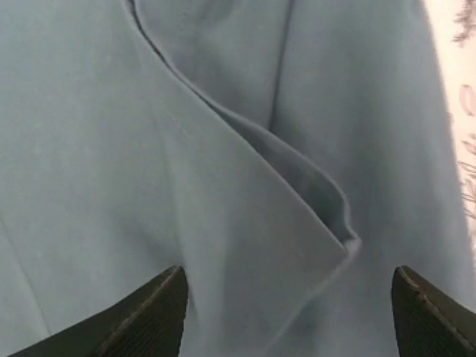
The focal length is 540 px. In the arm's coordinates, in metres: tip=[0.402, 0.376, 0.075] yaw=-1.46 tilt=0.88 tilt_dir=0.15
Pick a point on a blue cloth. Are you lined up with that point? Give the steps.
Blue cloth: pixel (124, 78)
Spot straight below the gripper: (293, 266)
Offset right in the picture ~ -0.063 m
Offset up in the picture ~ 0.068 m
Picture right, in the arm's axes = (cos(yaw), sin(yaw)) = (cos(-1.46), sin(-1.46)) = (0.111, -0.994)
Picture up, in the arm's axes = (-sin(yaw), cos(yaw)) = (0.994, 0.111)
Move = offset right * picture right + offset up * picture up = -0.063 * (0.111, -0.994) + 0.068 * (0.994, 0.111) = (0.061, 0.070) m
Goal = tip + move = (0.402, 0.376) + (0.061, 0.070) = (0.463, 0.446) m
Distance to move = sqrt(0.061**2 + 0.070**2) = 0.093 m
Lined up (within 0.02 m)? 0.093 >= 0.02, so no
